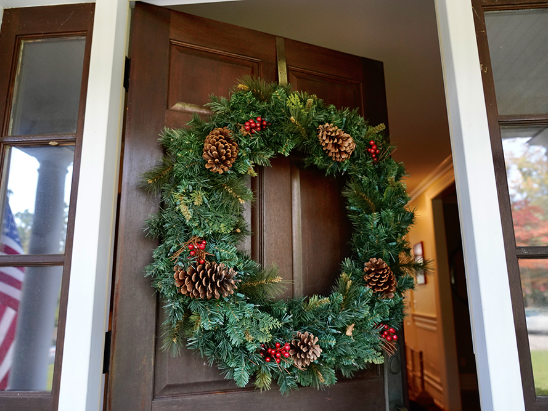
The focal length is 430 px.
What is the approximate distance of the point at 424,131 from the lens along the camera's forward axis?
322 centimetres

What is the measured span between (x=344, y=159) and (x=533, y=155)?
565mm

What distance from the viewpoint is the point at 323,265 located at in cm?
155

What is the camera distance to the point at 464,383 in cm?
455

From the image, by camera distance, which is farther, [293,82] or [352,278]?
[293,82]

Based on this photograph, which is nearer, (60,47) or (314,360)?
(314,360)

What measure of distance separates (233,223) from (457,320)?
3.95m

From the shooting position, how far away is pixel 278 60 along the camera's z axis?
1.68 metres

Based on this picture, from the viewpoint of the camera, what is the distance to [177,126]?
1477 millimetres

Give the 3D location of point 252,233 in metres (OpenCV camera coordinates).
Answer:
(-0.07, 0.10, 1.47)

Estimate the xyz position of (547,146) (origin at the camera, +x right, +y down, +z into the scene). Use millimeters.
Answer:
(824, -177, 1305)

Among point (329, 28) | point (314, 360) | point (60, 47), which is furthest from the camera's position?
point (329, 28)

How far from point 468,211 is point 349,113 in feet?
1.75

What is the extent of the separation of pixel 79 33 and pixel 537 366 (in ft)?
5.72

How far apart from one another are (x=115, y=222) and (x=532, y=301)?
1.31 meters

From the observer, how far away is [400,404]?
1.60 m

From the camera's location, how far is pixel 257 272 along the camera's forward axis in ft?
4.38

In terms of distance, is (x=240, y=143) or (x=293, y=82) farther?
(x=293, y=82)

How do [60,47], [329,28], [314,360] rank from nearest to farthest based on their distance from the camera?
[314,360] < [60,47] < [329,28]

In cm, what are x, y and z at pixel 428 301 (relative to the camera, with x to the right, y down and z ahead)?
(171, 106, 477)

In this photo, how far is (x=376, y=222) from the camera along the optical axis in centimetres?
146

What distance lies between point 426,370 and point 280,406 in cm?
407

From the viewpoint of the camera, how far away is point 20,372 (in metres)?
1.24
